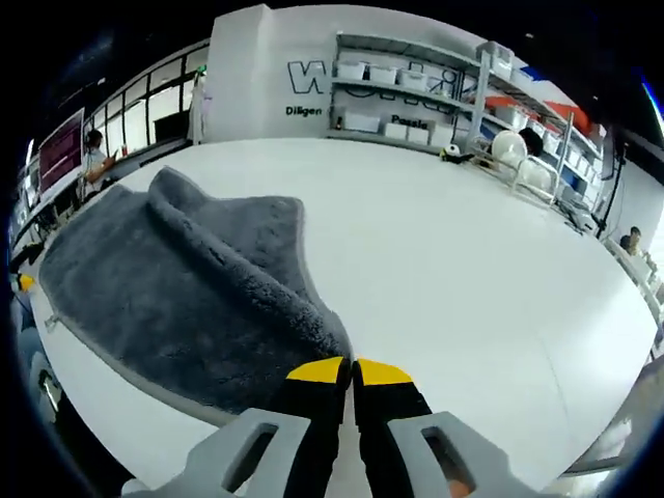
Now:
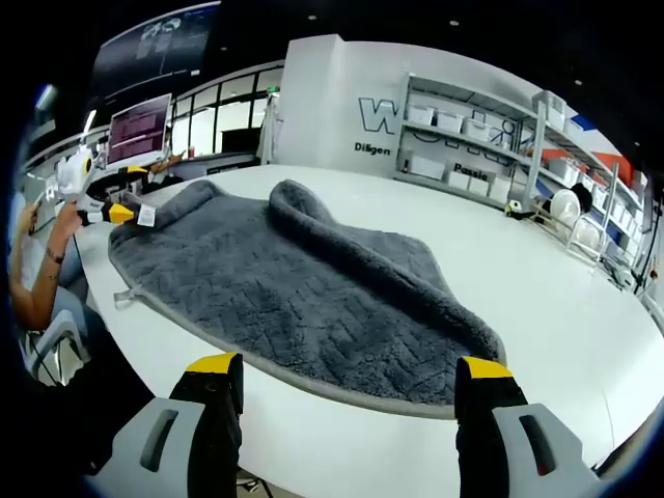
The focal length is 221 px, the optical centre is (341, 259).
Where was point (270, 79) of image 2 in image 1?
[198, 59]
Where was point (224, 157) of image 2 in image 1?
[156, 147]
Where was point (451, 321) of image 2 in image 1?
[260, 305]
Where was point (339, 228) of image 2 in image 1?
[208, 206]
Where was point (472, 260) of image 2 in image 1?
[361, 213]
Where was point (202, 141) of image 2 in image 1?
[136, 136]
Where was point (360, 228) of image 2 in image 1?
[232, 200]
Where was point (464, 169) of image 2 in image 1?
[402, 120]
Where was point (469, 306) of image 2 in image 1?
[323, 276]
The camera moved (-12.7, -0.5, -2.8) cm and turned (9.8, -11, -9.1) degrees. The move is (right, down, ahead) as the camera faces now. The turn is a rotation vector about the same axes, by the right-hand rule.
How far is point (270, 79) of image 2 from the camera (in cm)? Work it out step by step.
Match in image 1: (198, 59)
Lens distortion: too large to triangulate
Depth ≈ 272.9 cm
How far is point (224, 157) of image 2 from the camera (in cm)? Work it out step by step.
Match in image 1: (156, 147)
Lens distortion: too large to triangulate
Depth ≈ 207.7 cm
